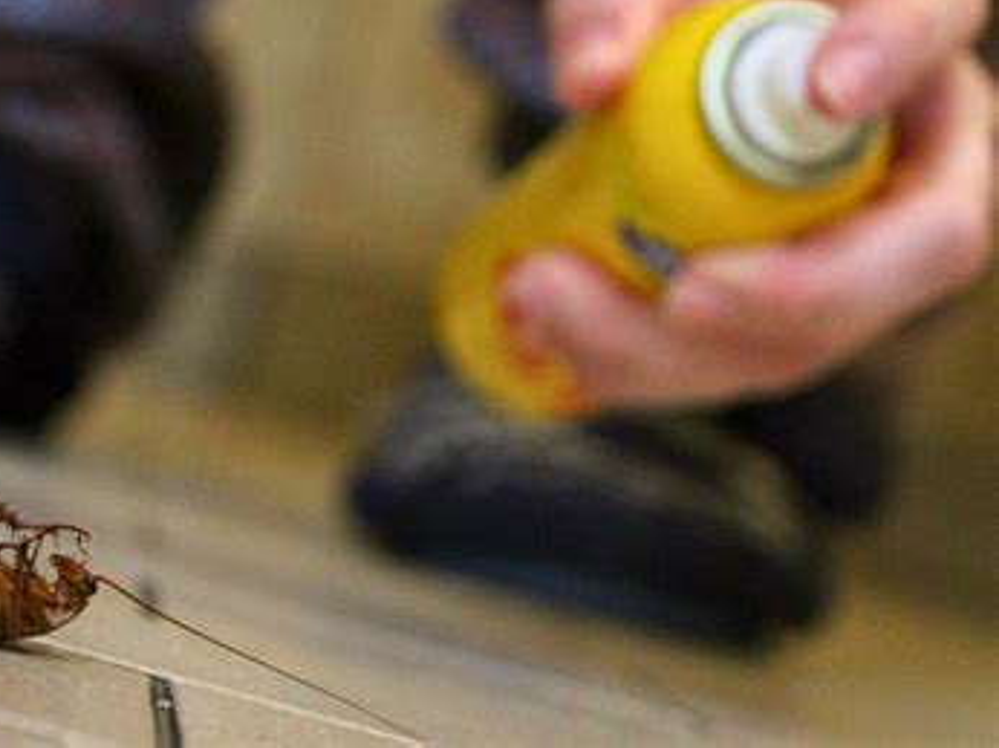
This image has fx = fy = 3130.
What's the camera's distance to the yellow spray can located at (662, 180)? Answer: Around 3.1 ft.
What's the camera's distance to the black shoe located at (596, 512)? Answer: Around 3.9 ft.
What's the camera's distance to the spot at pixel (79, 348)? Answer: Around 4.3 ft.
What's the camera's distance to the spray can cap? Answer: Around 2.9 ft.
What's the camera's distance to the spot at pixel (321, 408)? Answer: Around 5.1 ft.
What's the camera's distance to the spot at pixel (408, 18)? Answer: Around 5.3 ft.
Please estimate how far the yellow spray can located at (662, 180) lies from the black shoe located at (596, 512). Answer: About 0.9 ft, straight-line.
